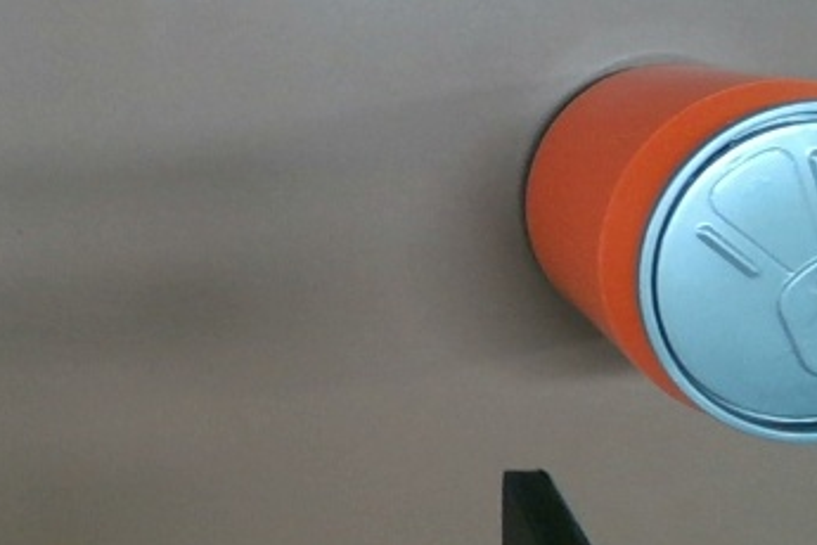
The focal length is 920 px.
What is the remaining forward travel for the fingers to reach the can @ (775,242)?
Close to 262 millimetres.
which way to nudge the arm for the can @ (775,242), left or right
Confirmed: right.
